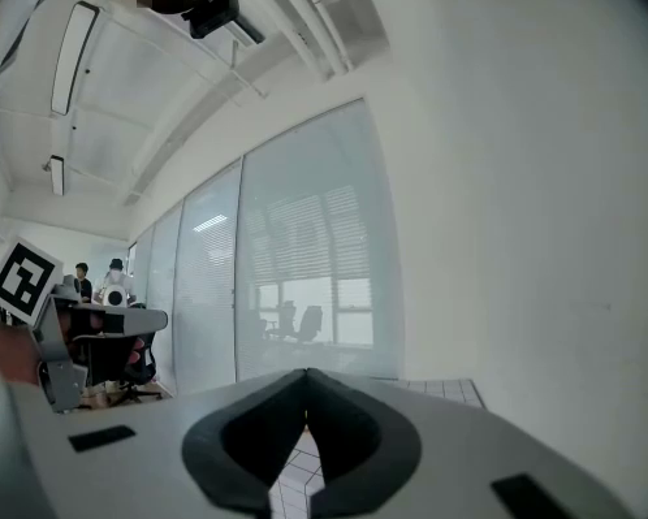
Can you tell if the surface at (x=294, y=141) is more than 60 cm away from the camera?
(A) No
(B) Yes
(B)
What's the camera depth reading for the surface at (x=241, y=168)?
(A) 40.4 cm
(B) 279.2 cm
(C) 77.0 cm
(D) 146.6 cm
(D)
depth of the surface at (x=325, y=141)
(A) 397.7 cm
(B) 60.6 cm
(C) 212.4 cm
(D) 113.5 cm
(D)
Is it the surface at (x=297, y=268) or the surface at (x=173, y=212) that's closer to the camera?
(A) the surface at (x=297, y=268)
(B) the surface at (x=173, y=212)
(A)
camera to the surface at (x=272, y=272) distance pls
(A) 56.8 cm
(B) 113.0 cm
(B)
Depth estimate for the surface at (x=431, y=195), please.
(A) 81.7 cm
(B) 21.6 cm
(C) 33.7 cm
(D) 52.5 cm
(A)
